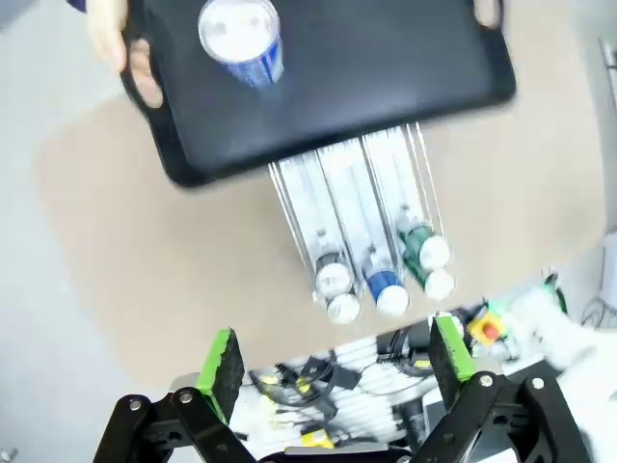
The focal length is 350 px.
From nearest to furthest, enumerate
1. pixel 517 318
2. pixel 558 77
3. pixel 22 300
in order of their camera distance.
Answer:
pixel 558 77 < pixel 517 318 < pixel 22 300

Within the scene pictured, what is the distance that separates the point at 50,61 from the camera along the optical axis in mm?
729

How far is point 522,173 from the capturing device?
582 millimetres

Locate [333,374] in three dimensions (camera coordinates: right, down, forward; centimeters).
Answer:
(6.4, 35.2, 84.2)

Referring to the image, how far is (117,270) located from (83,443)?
7.318ft

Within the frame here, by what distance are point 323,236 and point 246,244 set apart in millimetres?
136

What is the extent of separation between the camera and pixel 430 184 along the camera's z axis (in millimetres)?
585

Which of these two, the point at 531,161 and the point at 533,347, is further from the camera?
the point at 533,347

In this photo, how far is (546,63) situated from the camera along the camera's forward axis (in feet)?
1.696

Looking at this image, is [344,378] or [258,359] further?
[344,378]

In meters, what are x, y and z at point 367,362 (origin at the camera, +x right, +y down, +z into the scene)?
(0.156, 0.327, 0.862)

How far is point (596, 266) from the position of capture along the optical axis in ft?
5.286

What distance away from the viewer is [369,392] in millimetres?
886

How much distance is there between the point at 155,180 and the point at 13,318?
135.8cm

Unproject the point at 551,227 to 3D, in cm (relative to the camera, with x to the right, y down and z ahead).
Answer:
(51.7, -1.9, 61.5)

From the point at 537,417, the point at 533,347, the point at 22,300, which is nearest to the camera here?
the point at 537,417

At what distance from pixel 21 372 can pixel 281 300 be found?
2.147 m

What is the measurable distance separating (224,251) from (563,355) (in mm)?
749

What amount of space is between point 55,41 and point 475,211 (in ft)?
3.840

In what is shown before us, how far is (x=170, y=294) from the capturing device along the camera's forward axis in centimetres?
63.8

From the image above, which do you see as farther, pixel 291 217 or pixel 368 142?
pixel 291 217

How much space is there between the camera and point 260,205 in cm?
59.1

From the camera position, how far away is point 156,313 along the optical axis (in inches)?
25.62
